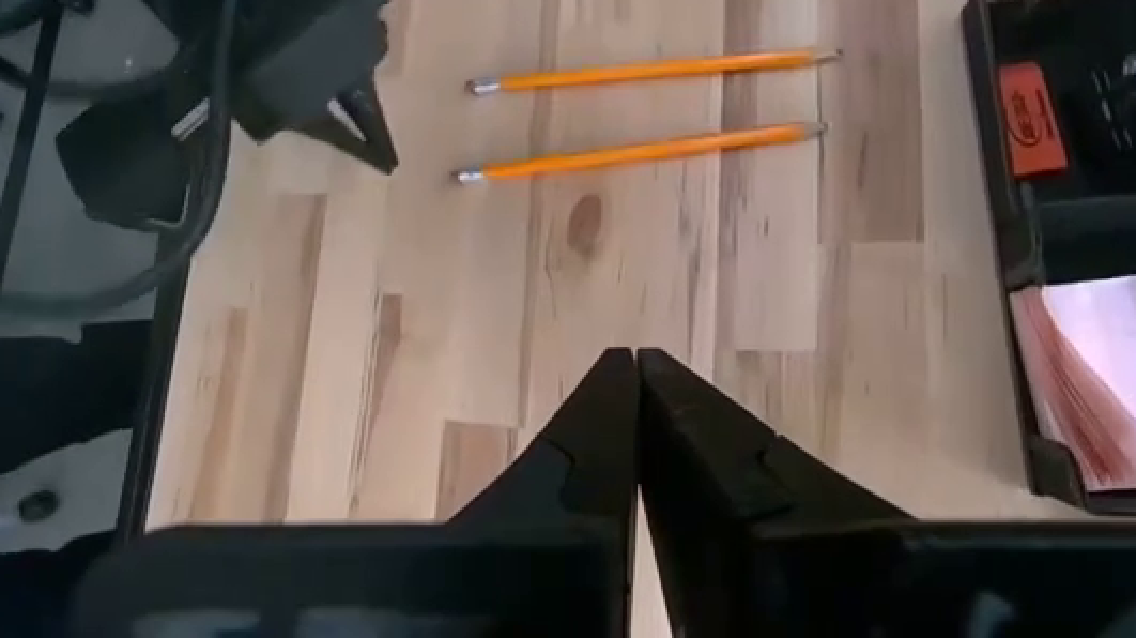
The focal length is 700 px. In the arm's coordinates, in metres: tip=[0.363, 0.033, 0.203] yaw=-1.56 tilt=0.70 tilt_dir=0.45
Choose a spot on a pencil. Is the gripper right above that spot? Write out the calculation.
Pencil: pixel (672, 148)
Where the gripper would land: (763, 416)
Offset right in the image ~ -0.034 m
Offset up in the image ~ 0.124 m
Image right, in the arm's axes = (cos(yaw), sin(yaw)) = (cos(-1.56), sin(-1.56)) = (0.011, -1.000)
Image up, in the arm's axes = (-sin(yaw), cos(yaw)) = (1.000, 0.011)
Move = offset right * image right + offset up * image up = -0.034 * (0.011, -1.000) + 0.124 * (1.000, 0.011) = (0.124, 0.035) m
New position = tip + move = (0.363, 0.033) + (0.124, 0.035) = (0.487, 0.068) m
Length of the move = sqrt(0.124**2 + 0.035**2) = 0.129 m
Lined up (within 0.02 m)? 0.129 >= 0.02, so no
